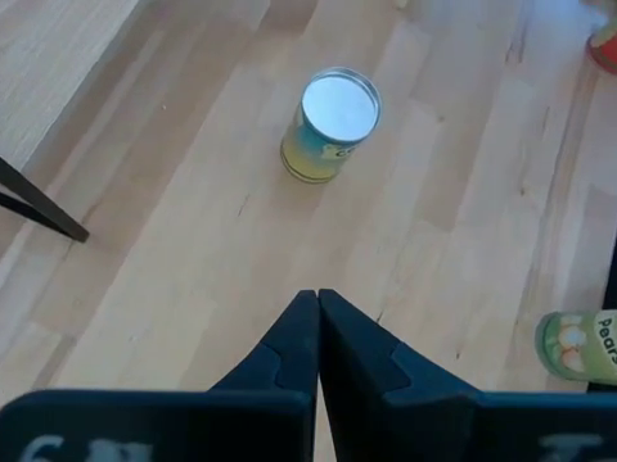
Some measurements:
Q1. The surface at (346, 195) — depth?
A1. 43.5 centimeters

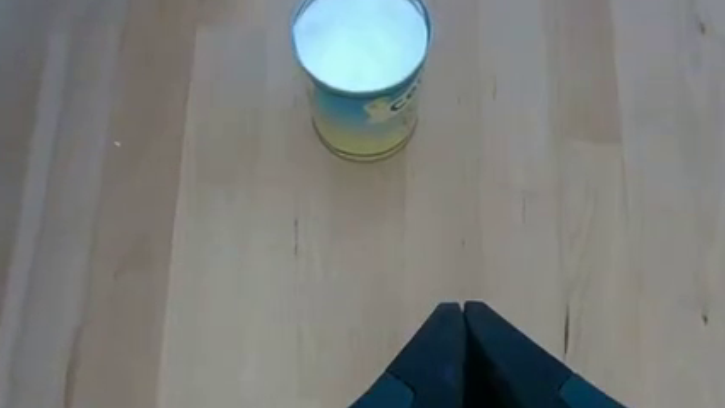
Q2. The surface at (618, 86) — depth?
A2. 36.2 centimeters

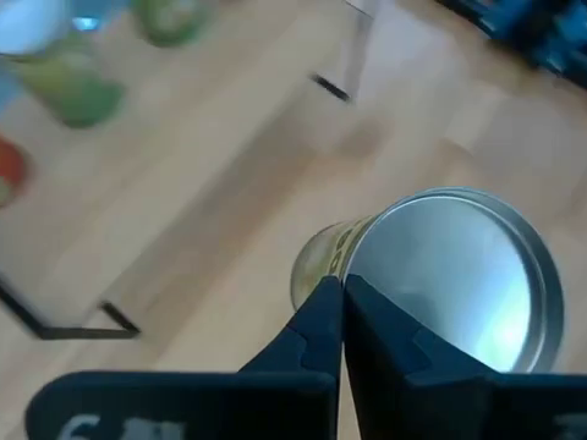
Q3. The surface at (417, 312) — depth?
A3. 12.2 centimeters

